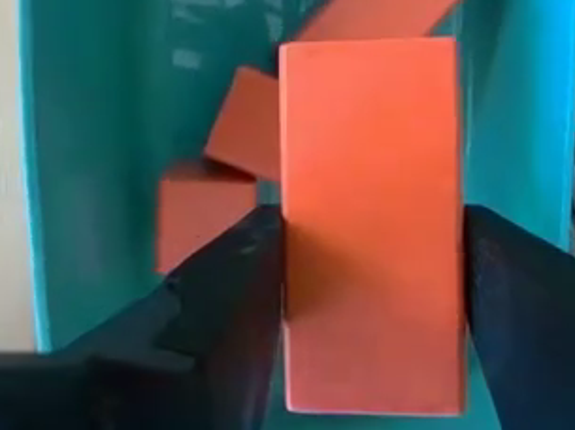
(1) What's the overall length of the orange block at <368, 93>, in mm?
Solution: 59 millimeters.
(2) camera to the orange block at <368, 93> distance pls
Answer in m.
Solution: 0.097 meters.
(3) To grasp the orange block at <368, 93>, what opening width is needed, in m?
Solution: Close to 0.027 meters.
